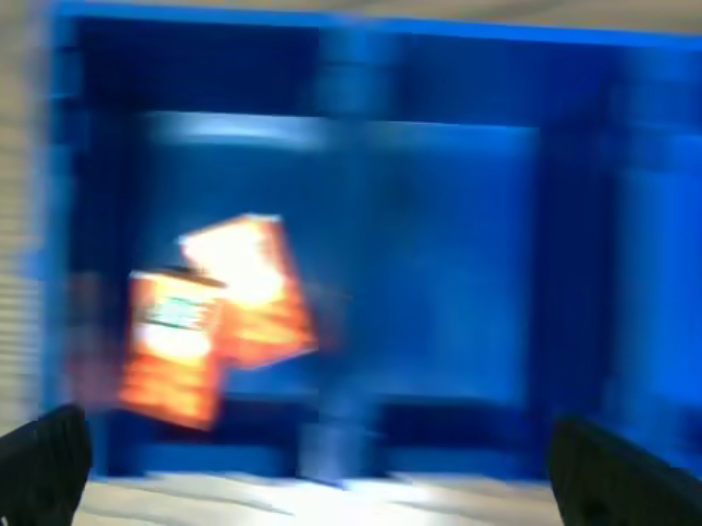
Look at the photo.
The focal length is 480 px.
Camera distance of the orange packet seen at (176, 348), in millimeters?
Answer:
190
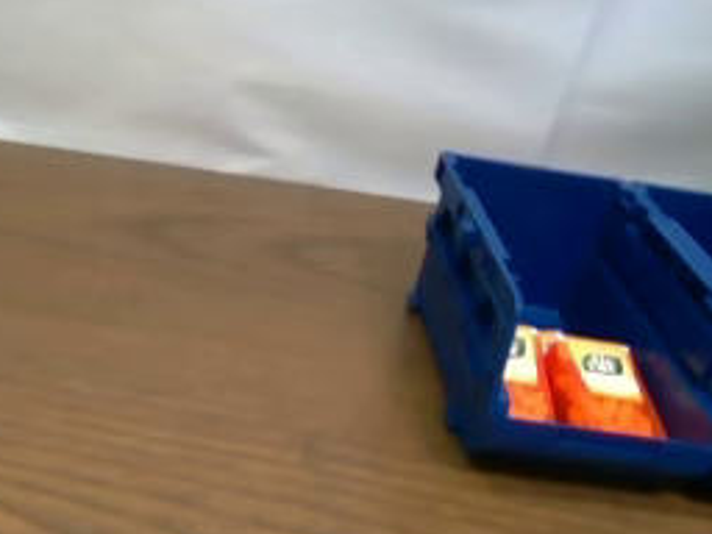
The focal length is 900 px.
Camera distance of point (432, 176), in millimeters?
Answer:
613
